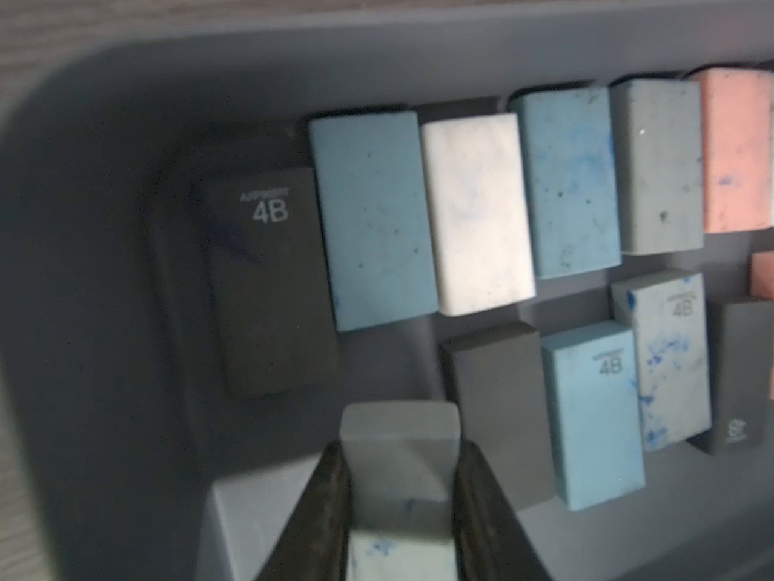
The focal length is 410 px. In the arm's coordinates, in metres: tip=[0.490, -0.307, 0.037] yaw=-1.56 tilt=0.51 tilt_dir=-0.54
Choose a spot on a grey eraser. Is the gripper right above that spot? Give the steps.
Grey eraser: at (398, 494)
Where the gripper would land: (395, 468)
Error right in the image ≈ -0.003 m
Error up in the image ≈ 0.003 m
Image right, in the arm's axes = (cos(yaw), sin(yaw)) = (cos(-1.56), sin(-1.56)) = (0.011, -1.000)
Image up, in the arm's axes = (-sin(yaw), cos(yaw)) = (1.000, 0.011)
Move = error right × image right + error up × image up = -0.003 × (0.011, -1.000) + 0.003 × (1.000, 0.011) = (0.003, 0.003) m
New position = tip + move = (0.490, -0.307) + (0.003, 0.003) = (0.493, -0.304) m
Distance to move = √(0.003² + 0.003²) = 0.004 m
Lined up (within 0.02 m)? 0.004 < 0.02, so yes
